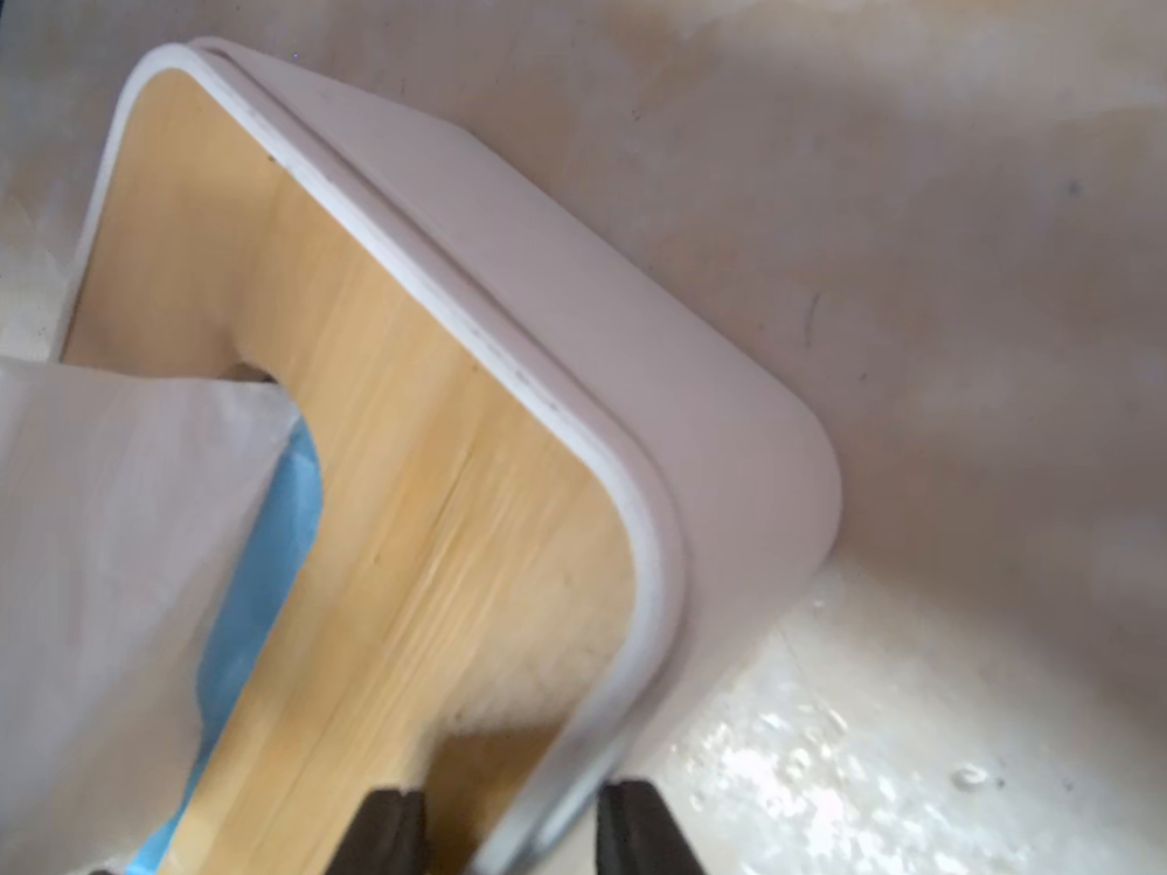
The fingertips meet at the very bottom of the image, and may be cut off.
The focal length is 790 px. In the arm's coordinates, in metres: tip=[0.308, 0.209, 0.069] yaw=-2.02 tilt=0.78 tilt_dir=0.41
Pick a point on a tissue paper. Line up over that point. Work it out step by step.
Tissue paper: pixel (75, 599)
Spot straight below the gripper: (507, 846)
Gap right in the image ≈ -0.048 m
Gap up in the image ≈ 0.026 m
Image right, in the arm's axes = (cos(yaw), sin(yaw)) = (cos(-2.02), sin(-2.02)) = (-0.434, -0.901)
Image up, in the arm's axes = (-sin(yaw), cos(yaw)) = (0.901, -0.434)
Move = gap right × image right + gap up × image up = -0.048 × (-0.434, -0.901) + 0.026 × (0.901, -0.434) = (0.044, 0.032) m
Goal = tip + move = (0.308, 0.209) + (0.044, 0.032) = (0.352, 0.241) m
Distance to move = √(0.044² + 0.032²) = 0.054 m
Lined up to begin with (within 0.02 m)? 0.054 ≥ 0.02, so no
